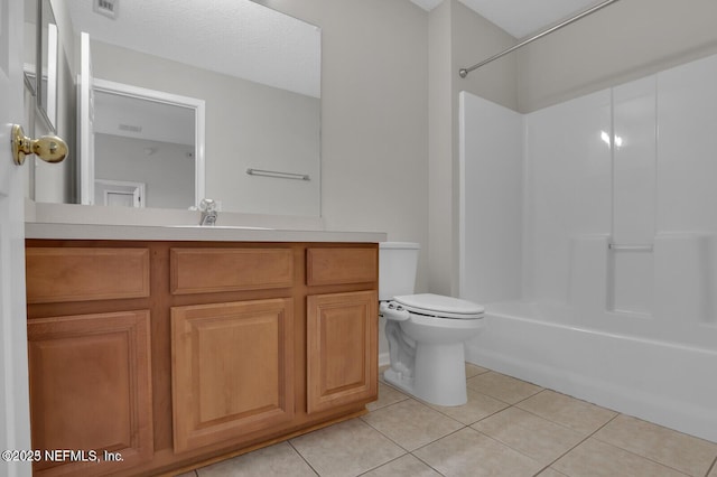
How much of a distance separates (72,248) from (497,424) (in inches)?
67.2

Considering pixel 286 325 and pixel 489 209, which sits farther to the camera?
pixel 489 209

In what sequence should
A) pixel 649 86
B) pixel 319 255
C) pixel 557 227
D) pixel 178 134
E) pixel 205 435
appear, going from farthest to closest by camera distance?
1. pixel 557 227
2. pixel 649 86
3. pixel 178 134
4. pixel 319 255
5. pixel 205 435

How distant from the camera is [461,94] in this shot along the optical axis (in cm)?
249

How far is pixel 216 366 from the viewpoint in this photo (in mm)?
1178

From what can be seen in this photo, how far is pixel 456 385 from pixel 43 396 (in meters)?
1.58

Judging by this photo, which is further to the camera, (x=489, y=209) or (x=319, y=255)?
(x=489, y=209)

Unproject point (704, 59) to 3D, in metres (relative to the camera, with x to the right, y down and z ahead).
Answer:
(1.95, -1.01, 2.04)

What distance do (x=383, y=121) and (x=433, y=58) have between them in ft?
2.22

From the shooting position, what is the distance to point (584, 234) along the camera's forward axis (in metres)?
2.55

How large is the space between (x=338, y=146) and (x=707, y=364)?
78.7 inches

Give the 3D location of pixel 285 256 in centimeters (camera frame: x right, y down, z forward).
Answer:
(-27, 7, 133)

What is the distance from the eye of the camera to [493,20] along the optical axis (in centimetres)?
273

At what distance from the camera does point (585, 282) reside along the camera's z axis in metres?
2.53

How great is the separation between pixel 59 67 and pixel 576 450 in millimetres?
2459

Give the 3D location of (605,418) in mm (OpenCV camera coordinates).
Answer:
(1125, 819, 1642)

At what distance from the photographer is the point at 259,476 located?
1222mm

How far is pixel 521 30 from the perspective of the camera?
287cm

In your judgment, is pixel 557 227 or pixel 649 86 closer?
pixel 649 86

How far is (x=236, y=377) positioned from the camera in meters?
1.21

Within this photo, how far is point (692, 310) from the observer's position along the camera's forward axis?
2.03 metres

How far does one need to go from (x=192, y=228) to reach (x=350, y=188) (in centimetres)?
121

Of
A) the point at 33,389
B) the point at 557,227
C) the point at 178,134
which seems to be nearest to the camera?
the point at 33,389
